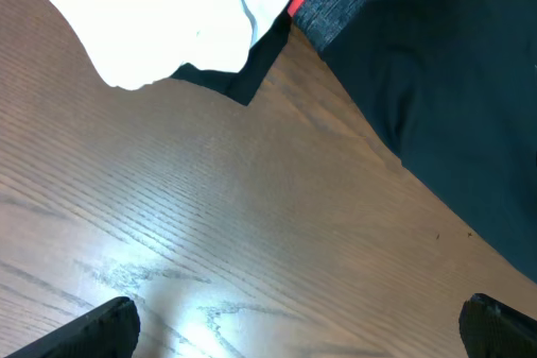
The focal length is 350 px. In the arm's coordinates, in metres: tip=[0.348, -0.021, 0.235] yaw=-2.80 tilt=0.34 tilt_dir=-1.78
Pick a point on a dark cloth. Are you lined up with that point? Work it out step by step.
Dark cloth: at (462, 72)
Going straight down, the gripper lands at: (253, 184)
Error right in the picture ~ 0.207 m
Error up in the picture ~ 0.112 m
Picture right, in the arm's axes = (cos(yaw), sin(yaw)) = (cos(-2.80), sin(-2.80)) = (-0.942, -0.335)
Picture up, in the arm's axes = (-sin(yaw), cos(yaw)) = (0.335, -0.942)
Move = error right * picture right + error up * picture up = 0.207 * (-0.942, -0.335) + 0.112 * (0.335, -0.942) = (-0.157, -0.175) m
Target = tip + move = (0.348, -0.021) + (-0.157, -0.175) = (0.191, -0.196) m
Distance to move = sqrt((-0.157)**2 + (-0.175)**2) = 0.235 m
Lined up (within 0.02 m)? 0.235 >= 0.02, so no
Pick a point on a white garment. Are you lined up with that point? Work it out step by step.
White garment: at (143, 36)
Going straight down, the gripper lands at: (253, 184)
Error right in the picture ~ -0.081 m
Error up in the picture ~ 0.117 m
Picture right, in the arm's axes = (cos(yaw), sin(yaw)) = (cos(-2.80), sin(-2.80)) = (-0.942, -0.335)
Picture up, in the arm's axes = (-sin(yaw), cos(yaw)) = (0.335, -0.942)
Move = error right * picture right + error up * picture up = -0.081 * (-0.942, -0.335) + 0.117 * (0.335, -0.942) = (0.115, -0.083) m
Target = tip + move = (0.348, -0.021) + (0.115, -0.083) = (0.463, -0.104) m
Distance to move = sqrt(0.115**2 + (-0.083)**2) = 0.142 m
Lined up (within 0.02 m)? 0.142 >= 0.02, so no
